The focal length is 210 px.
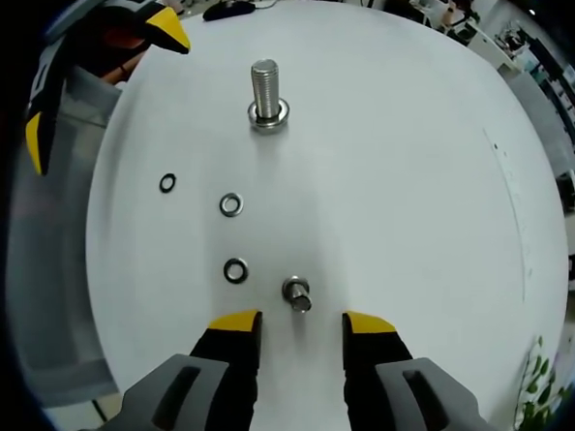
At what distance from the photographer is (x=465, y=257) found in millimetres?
146

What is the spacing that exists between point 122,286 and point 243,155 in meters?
0.167

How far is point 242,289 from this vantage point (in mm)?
141

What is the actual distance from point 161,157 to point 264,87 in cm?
12.0

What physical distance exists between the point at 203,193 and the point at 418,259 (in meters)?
0.189

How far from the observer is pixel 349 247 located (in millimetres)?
149

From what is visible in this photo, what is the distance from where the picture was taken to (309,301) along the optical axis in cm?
8.4

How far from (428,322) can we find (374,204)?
118 millimetres

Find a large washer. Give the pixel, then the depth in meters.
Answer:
[267, 124], 0.159 meters

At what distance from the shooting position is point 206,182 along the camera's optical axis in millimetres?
162

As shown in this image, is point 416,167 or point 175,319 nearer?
point 175,319

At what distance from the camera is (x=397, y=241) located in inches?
5.91

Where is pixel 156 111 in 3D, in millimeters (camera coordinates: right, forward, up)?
(-157, 186, 125)

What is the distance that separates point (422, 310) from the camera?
0.443ft

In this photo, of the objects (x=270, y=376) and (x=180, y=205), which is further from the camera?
(x=180, y=205)

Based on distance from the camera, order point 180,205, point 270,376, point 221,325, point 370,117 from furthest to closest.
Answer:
point 370,117, point 180,205, point 270,376, point 221,325

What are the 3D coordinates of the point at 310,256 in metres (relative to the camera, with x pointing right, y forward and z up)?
(0.017, 0.147, -0.030)

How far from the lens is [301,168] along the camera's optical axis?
6.49 inches
